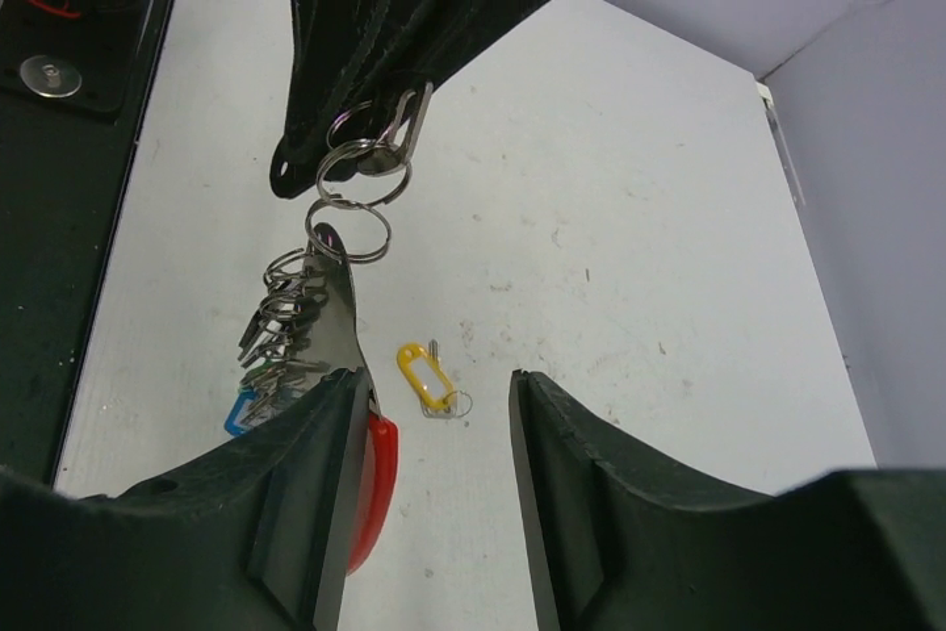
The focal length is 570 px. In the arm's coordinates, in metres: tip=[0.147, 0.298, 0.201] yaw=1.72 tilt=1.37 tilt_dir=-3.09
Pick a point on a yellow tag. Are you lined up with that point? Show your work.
Yellow tag: at (427, 380)
Spot straight below the gripper: (278, 497)
Gap right in the picture: about 0.085 m
Gap up in the picture: about 0.079 m
Picture right, in the arm's axes = (cos(yaw), sin(yaw)) = (cos(1.72), sin(1.72)) = (-0.149, 0.989)
Picture up, in the arm's axes = (-sin(yaw), cos(yaw)) = (-0.989, -0.149)
Move = gap right * picture right + gap up * picture up = 0.085 * (-0.149, 0.989) + 0.079 * (-0.989, -0.149) = (-0.091, 0.072) m
Goal = tip + move = (0.147, 0.298) + (-0.091, 0.072) = (0.056, 0.370) m
Distance to move = sqrt((-0.091)^2 + 0.072^2) = 0.116 m
Lined up (within 0.02 m)? 0.116 >= 0.02, so no
